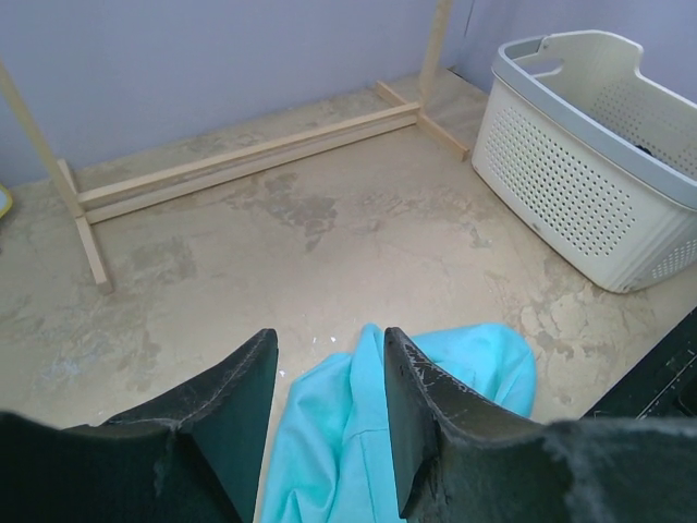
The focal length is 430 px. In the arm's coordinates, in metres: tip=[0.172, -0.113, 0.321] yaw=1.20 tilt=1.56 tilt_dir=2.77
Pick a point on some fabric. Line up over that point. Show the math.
Fabric: pixel (330, 471)
Where the gripper would land: (316, 511)
Offset right in the picture ≈ 0.011 m
Offset up in the picture ≈ 0.031 m
Picture right, in the arm's axes = (cos(yaw), sin(yaw)) = (cos(1.20), sin(1.20)) = (0.362, 0.932)
Picture up, in the arm's axes = (-sin(yaw), cos(yaw)) = (-0.932, 0.362)
Move = offset right × picture right + offset up × picture up = 0.011 × (0.362, 0.932) + 0.031 × (-0.932, 0.362) = (-0.025, 0.021) m
New position = tip + move = (0.172, -0.113) + (-0.025, 0.021) = (0.147, -0.092) m
Length of the move = √((-0.025)² + 0.021²) = 0.033 m
Lined up before the move (within 0.02 m)? 0.033 ≥ 0.02, so no
